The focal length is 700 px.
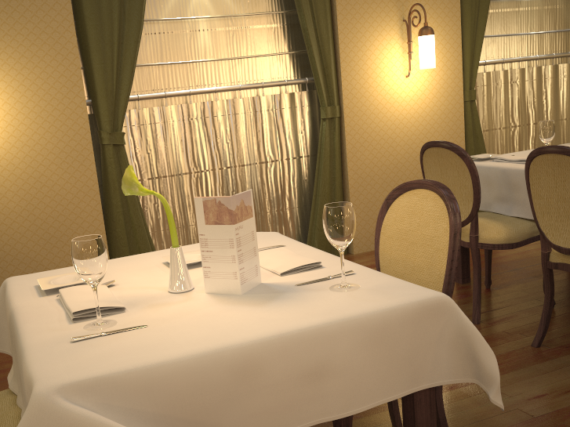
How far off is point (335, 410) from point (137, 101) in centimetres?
350

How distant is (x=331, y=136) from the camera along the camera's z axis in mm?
5181

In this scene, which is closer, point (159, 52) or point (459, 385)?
point (459, 385)

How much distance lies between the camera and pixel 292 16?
16.9 ft

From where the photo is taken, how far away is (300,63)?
5.21 metres

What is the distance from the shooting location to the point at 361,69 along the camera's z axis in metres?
5.17

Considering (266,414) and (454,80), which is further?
(454,80)

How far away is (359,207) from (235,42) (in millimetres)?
1519

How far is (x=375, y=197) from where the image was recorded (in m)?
5.36

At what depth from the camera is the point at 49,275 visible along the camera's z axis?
91.3 inches

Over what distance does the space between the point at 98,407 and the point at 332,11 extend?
418 centimetres

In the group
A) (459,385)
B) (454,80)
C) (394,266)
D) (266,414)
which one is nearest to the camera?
(266,414)

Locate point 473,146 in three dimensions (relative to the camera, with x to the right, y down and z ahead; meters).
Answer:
(1.52, -0.54, 5.72)

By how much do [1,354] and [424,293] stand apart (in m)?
2.86

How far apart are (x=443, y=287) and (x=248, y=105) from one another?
10.2 ft

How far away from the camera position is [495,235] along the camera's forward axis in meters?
3.61

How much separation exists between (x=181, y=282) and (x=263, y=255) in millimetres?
377

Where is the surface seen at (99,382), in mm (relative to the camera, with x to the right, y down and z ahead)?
(-384, 350, 1407)

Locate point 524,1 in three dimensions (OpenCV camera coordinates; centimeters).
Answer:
(200, -178, 602)

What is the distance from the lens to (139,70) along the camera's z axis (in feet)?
15.5

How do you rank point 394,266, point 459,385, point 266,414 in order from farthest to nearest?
1. point 459,385
2. point 394,266
3. point 266,414

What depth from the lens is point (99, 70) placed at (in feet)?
14.4

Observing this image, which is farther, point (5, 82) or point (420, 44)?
point (420, 44)
